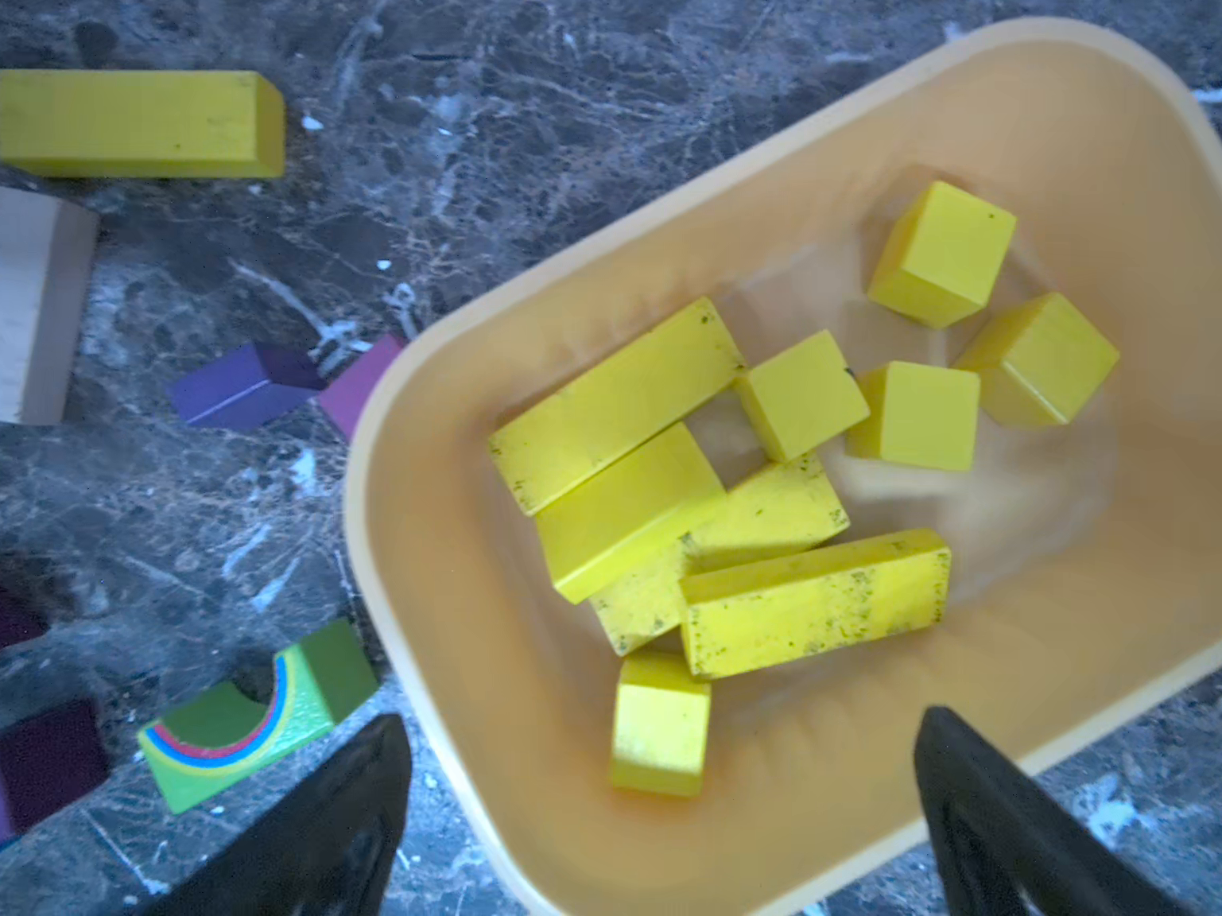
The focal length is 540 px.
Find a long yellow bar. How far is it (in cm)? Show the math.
Location: (650, 384)
Opposite edges: (505, 479), (728, 332)
Size in pixels = sqrt((728 - 505)^2 + (479 - 332)^2) = 267 px
Physical size ≈ 9.0 cm
Depth = focal length * physical size / size in pixels = 540 * 9.0 / 267 = 18.2 cm
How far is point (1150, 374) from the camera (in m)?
0.177
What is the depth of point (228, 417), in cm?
17.9
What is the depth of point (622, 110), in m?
0.203
